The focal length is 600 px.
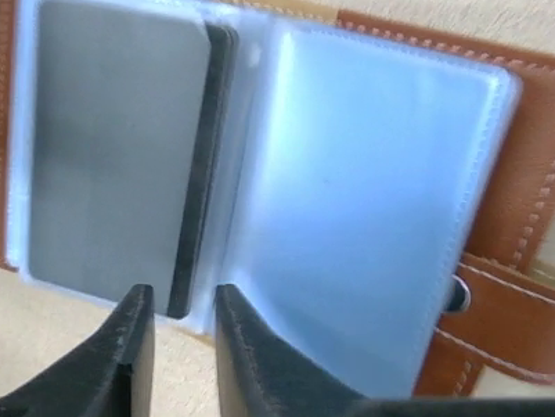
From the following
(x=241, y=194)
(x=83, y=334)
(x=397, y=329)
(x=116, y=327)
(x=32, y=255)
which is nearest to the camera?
(x=116, y=327)

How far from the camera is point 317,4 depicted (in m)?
0.15

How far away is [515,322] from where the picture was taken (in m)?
0.13

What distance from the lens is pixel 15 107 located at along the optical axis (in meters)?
0.17

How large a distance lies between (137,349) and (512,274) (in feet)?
0.25

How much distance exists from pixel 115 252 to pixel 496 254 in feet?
0.34

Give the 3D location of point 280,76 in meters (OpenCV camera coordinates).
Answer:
(0.000, -0.032, 0.149)

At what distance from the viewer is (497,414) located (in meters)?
0.04

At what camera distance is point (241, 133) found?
0.516 feet

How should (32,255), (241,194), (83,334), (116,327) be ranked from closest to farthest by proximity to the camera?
(116,327)
(241,194)
(32,255)
(83,334)

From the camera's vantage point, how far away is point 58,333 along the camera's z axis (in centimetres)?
20.7

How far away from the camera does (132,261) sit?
17.5cm

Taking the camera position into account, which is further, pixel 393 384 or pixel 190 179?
pixel 190 179

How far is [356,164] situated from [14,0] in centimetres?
11.5

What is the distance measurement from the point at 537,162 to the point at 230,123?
73 millimetres

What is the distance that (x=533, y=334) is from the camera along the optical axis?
0.429 ft

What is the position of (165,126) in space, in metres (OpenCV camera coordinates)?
(-0.030, -0.022, 0.161)

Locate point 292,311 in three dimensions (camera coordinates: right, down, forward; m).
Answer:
(0.003, 0.026, 0.157)

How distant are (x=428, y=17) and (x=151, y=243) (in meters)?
0.09

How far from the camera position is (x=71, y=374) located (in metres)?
0.09

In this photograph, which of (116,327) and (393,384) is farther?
(393,384)

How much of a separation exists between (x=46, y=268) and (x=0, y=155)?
41 mm

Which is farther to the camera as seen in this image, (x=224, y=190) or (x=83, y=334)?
(x=83, y=334)
